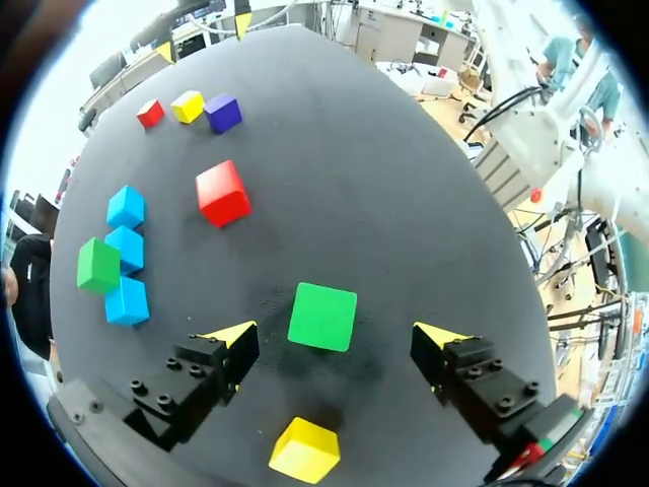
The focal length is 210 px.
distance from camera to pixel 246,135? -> 17.4 cm
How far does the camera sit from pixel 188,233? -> 13.9 cm
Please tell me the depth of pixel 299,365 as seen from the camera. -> 11.6 cm
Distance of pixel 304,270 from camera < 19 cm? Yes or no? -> yes
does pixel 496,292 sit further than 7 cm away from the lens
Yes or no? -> yes
